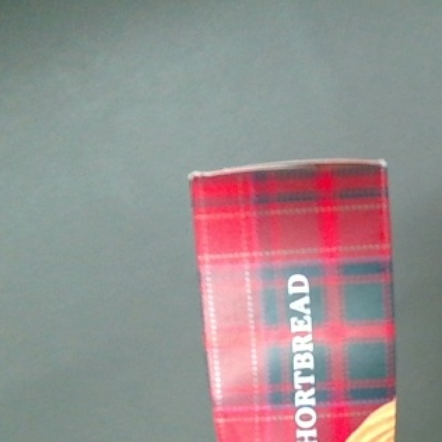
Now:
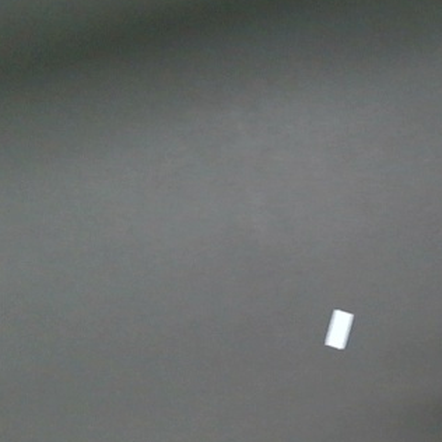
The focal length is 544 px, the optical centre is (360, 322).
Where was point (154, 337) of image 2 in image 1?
[42, 326]
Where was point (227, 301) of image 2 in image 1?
[108, 275]
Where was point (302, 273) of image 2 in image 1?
[179, 233]
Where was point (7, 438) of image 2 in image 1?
out of view
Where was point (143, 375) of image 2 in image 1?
[41, 365]
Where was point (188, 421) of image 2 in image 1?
[100, 399]
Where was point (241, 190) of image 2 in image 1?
[92, 159]
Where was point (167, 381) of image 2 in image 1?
[67, 365]
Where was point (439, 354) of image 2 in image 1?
hidden
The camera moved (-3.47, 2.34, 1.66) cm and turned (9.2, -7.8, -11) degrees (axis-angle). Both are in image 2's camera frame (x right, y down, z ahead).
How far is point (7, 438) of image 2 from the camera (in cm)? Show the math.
Same point in image 1: out of view, so can't triangulate
Estimated depth ≈ 59.8 cm
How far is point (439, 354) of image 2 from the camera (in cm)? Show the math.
Same point in image 1: hidden, so can't triangulate
Estimated depth ≈ 53.9 cm
